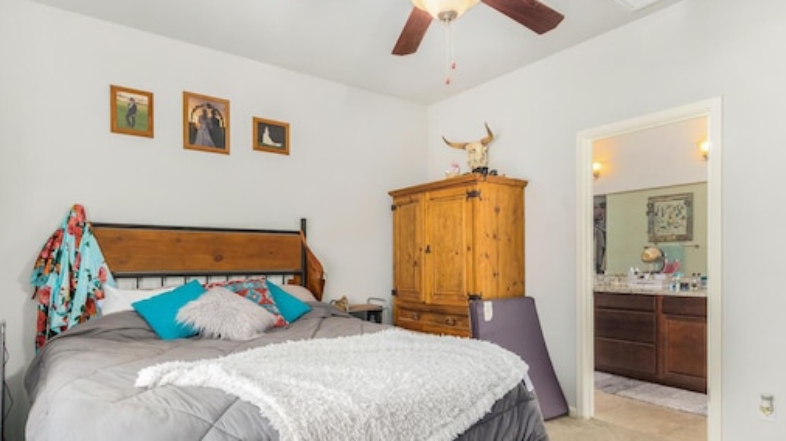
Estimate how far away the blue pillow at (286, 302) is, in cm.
320.1
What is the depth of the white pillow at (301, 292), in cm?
365.4
